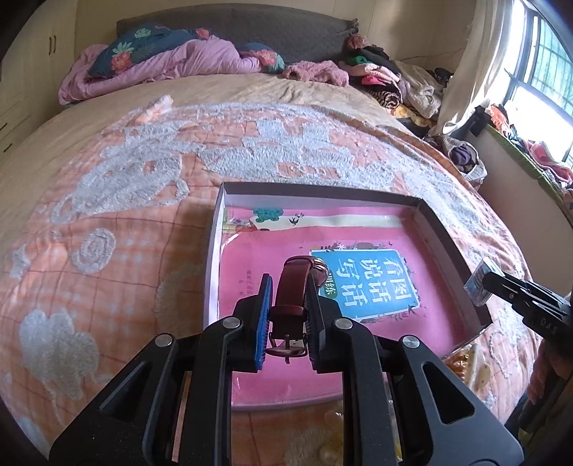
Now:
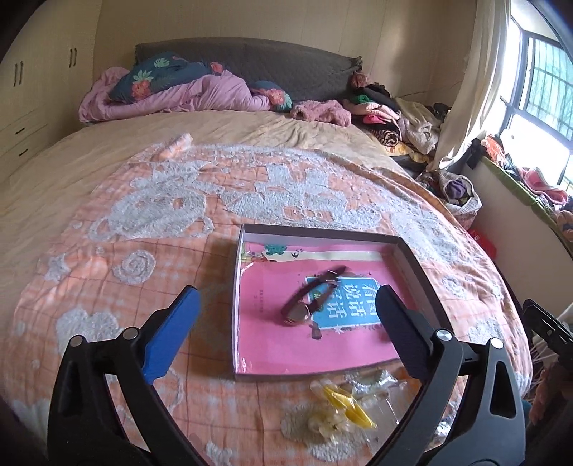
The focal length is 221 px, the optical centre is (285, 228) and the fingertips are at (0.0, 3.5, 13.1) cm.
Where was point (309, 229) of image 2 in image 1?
[310, 187]
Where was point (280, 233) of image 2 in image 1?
[273, 193]
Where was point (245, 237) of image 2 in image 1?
[227, 200]
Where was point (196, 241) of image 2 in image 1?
[164, 210]
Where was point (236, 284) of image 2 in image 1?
[213, 263]
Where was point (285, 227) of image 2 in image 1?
[280, 184]
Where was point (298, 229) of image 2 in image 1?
[296, 187]
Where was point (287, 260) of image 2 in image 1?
[283, 227]
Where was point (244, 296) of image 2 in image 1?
[225, 280]
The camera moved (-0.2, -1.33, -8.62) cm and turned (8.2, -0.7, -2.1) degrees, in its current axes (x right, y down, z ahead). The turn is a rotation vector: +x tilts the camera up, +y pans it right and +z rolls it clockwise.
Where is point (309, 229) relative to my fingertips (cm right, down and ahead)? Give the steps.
Same point in image 1: (310, 187)
Lens distortion: small
Without the rotation = (310, 187) rotated by (-8.2, 0.7, 2.1) degrees = (313, 220)
Shift in y = 220 - 229 = -9 px, too small to triangulate
Estimated depth ≈ 36.3 cm
Right of the camera = (x - centre x) · depth / focal length = (309 - 285) · 36.3 / 221 = 3.9 cm
Down from the camera = (y - centre y) · depth / focal length = (229 - 228) · 36.3 / 221 = 0.2 cm
From the fingertips = (right, down, depth) - fingertips = (3.9, 0.2, 36.3) - (0.0, 3.5, 13.1) = (3.9, -3.3, 23.2) cm
Would the fingertips close on that exact spot? no
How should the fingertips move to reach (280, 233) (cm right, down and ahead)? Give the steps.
Same point in image 1: (273, 193)
Lens distortion: small
Without the rotation = (273, 193) rotated by (-8.2, 0.7, 2.1) degrees = (277, 225)
Shift in y = 225 - 233 = -8 px, too small to triangulate
Estimated depth ≈ 35.7 cm
Right of the camera = (x - centre x) · depth / focal length = (280 - 285) · 35.7 / 221 = -0.8 cm
Down from the camera = (y - centre y) · depth / focal length = (233 - 228) · 35.7 / 221 = 0.8 cm
From the fingertips = (right, down, depth) - fingertips = (-0.8, 0.8, 35.7) - (0.0, 3.5, 13.1) = (-0.8, -2.7, 22.6) cm
Would the fingertips close on that exact spot? no
